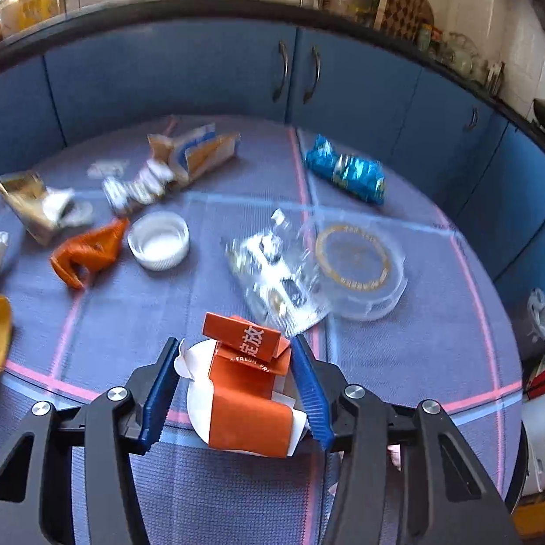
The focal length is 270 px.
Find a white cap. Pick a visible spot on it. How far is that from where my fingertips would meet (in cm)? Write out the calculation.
Where the fingertips would meet: at (238, 347), depth ≈ 12.9 cm
White cap: at (159, 239), depth ≈ 17.9 cm
Forward = object depth - fingertip depth = 17.9 - 12.9 = 5.0 cm
Right of the fingertips ≈ -5.4 cm
Down from the fingertips ≈ -5.9 cm
Distance = √(forward² + right² + down²) = √(5.0² + (-5.4)² + (-5.9)²) = 9.4 cm
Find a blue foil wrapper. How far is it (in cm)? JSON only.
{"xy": [361, 176], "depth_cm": 20.9}
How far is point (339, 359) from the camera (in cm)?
14.0
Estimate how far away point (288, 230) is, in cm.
19.5
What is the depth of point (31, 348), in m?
0.130
